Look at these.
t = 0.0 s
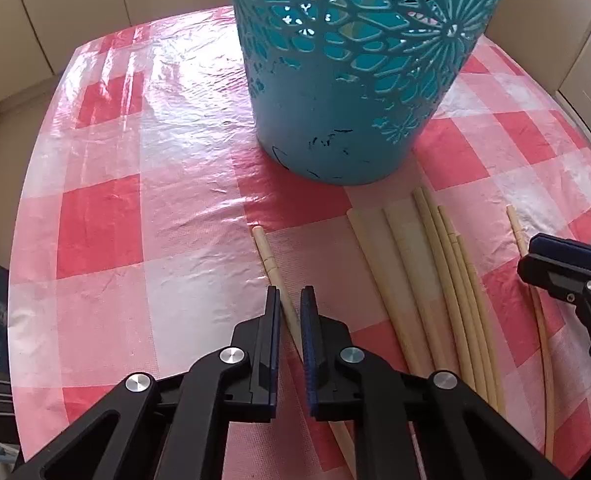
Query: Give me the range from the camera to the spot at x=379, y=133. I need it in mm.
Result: 124 mm
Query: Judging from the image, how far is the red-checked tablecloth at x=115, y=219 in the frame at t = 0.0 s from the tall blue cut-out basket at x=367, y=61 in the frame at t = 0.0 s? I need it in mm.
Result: 142 mm
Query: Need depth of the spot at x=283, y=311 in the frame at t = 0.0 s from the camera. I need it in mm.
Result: 132 mm
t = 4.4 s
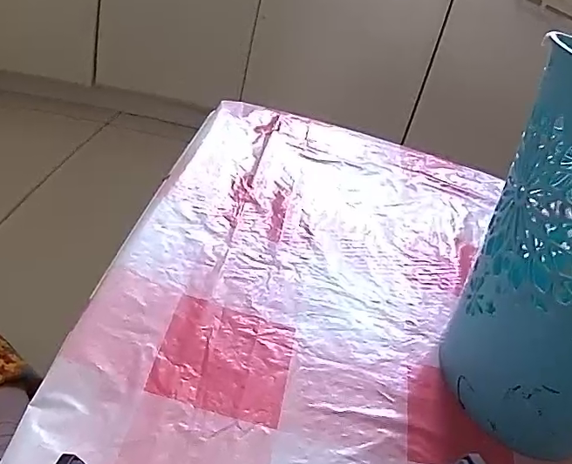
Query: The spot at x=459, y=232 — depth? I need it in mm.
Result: 344 mm
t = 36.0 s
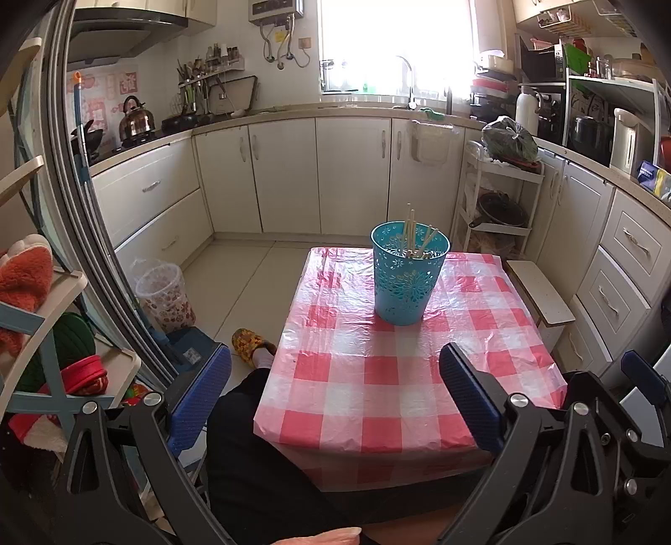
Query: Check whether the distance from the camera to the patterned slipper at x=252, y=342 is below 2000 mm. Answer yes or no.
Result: yes
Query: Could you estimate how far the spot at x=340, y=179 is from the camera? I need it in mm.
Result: 1279 mm
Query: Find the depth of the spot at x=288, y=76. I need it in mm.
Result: 1389 mm
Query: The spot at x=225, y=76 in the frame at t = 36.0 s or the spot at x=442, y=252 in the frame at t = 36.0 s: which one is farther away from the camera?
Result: the spot at x=225, y=76 in the frame at t = 36.0 s
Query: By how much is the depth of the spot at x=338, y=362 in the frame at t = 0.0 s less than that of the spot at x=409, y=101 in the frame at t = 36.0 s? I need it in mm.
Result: 1235 mm
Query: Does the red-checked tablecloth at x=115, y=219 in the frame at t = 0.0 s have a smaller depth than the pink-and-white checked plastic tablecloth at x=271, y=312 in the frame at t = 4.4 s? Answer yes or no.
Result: yes
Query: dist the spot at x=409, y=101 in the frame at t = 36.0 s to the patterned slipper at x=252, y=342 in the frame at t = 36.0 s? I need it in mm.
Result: 1593 mm
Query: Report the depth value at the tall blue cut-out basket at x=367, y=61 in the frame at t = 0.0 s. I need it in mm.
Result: 87 mm
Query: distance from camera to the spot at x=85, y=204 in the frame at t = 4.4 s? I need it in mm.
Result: 991 mm
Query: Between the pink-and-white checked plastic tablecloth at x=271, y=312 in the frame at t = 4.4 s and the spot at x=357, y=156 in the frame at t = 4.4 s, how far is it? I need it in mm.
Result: 180 mm
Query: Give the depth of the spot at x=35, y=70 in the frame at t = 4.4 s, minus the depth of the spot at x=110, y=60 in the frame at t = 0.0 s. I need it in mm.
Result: 1032 mm
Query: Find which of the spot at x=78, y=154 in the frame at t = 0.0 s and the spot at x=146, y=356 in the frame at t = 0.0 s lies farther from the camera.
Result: the spot at x=78, y=154 in the frame at t = 0.0 s
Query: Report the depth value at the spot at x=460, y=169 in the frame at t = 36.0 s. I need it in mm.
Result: 1121 mm
